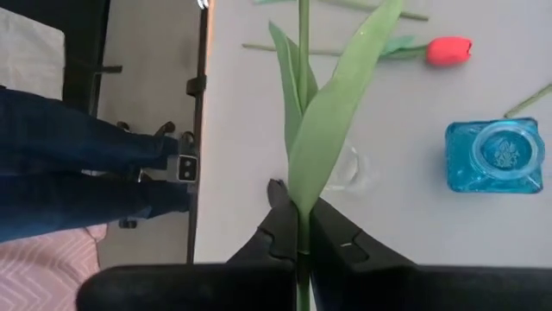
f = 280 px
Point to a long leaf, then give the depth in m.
(332,113), 0.092 meters
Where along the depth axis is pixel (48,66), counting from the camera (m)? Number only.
1.742
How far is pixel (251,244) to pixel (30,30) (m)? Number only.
2.332
